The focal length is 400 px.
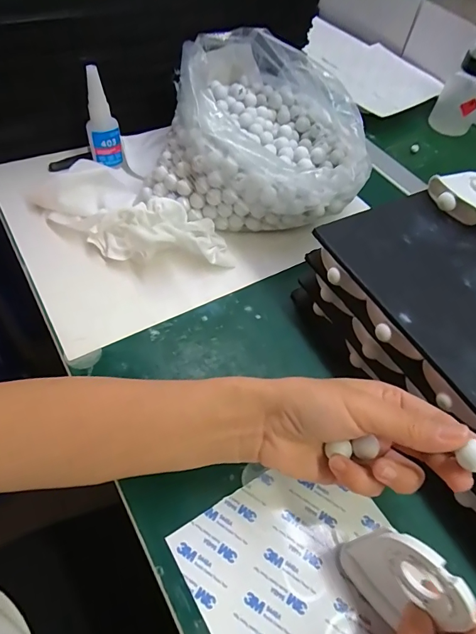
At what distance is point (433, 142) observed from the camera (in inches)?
24.29

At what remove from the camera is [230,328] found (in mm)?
370

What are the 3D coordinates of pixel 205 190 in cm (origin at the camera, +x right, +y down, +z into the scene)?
(-3.3, -12.8, 40.6)

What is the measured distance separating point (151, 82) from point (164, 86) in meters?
0.016

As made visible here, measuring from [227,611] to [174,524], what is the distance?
0.194ft

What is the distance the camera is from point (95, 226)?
1.284 ft

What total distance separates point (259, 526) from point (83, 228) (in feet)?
1.029

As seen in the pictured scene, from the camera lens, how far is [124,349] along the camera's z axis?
34.5 centimetres

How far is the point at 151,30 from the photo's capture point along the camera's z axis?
1.450 feet

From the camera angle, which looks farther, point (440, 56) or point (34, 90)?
point (440, 56)

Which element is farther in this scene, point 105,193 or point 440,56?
point 440,56

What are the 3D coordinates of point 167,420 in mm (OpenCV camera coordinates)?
(-44, 66, 255)

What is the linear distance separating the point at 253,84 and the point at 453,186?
0.285m

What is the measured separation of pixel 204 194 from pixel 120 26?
0.660ft

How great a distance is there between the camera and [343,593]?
257 millimetres

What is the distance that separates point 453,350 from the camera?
0.895 feet

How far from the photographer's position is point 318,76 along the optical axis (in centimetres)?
43.7

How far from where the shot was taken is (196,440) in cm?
25.1

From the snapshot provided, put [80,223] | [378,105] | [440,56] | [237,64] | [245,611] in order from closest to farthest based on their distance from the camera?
[245,611] < [80,223] < [237,64] < [378,105] < [440,56]

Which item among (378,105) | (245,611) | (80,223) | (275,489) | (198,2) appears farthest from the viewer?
(378,105)

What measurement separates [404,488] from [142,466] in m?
0.161

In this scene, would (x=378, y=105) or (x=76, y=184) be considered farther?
(x=378, y=105)

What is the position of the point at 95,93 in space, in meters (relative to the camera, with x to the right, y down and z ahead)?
(-0.150, -0.235, 0.421)
